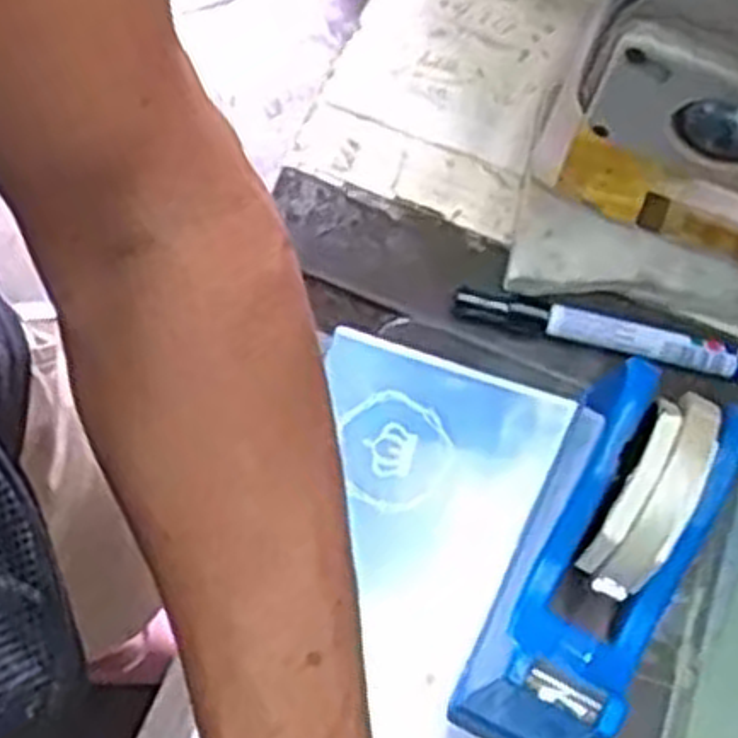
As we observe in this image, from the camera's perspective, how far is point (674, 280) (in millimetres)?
583

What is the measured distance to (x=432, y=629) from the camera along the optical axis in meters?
0.524

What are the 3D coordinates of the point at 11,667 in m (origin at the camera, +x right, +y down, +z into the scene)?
(-0.134, 0.111, 0.442)

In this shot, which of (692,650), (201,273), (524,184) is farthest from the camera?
(524,184)

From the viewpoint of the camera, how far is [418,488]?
548 mm

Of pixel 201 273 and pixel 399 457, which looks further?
pixel 399 457

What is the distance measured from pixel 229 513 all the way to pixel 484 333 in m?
0.255

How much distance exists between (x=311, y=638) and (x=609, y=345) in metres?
0.266

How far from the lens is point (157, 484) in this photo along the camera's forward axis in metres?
0.358

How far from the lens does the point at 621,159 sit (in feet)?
1.942

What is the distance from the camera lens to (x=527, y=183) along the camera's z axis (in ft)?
1.957

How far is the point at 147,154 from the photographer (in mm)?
320

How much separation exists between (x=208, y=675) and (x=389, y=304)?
0.869 feet

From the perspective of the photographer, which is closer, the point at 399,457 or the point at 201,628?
the point at 201,628

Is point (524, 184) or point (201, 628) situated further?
point (524, 184)

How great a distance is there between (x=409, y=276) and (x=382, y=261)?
0.016 m

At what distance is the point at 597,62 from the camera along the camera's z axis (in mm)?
465

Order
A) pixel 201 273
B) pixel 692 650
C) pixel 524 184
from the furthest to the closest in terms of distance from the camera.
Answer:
pixel 524 184
pixel 692 650
pixel 201 273

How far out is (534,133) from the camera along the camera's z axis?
610mm

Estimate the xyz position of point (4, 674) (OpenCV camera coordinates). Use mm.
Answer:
(-136, 114, 442)

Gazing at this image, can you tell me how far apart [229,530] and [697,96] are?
0.781 feet

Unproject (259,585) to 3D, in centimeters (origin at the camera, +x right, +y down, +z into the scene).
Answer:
(-3.3, 6.5, 35.6)

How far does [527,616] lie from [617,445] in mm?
77
